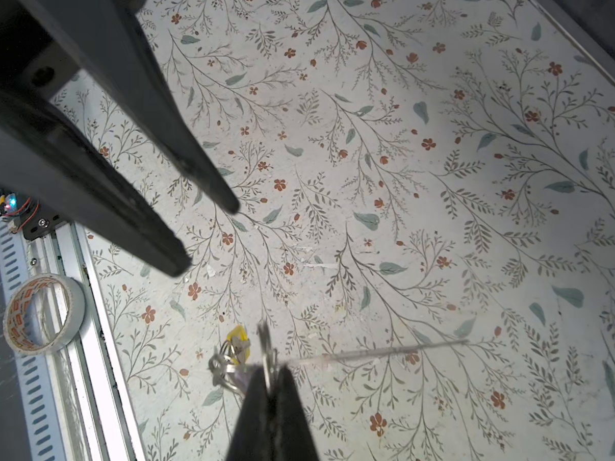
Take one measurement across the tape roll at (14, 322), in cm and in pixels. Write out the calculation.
Physical span ≈ 9.9 cm
Edges: (5, 314), (83, 314)
Span in pixels = 83 − 5 = 78 px
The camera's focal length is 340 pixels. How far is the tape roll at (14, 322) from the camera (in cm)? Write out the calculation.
Depth = focal length × physical span ÷ span in pixels = 340 × 9.9 ÷ 78 = 43.2 cm
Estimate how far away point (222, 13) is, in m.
0.560
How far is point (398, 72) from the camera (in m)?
0.485
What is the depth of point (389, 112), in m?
0.469
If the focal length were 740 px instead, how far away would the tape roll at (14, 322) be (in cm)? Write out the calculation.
Depth = focal length × physical span ÷ span in pixels = 740 × 9.9 ÷ 78 = 93.9 cm
